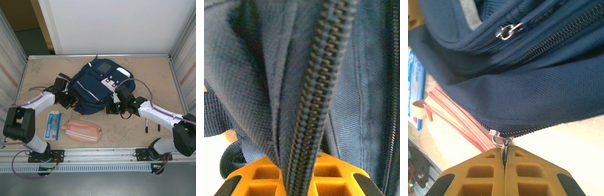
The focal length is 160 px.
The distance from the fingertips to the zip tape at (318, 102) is 5.3 cm.
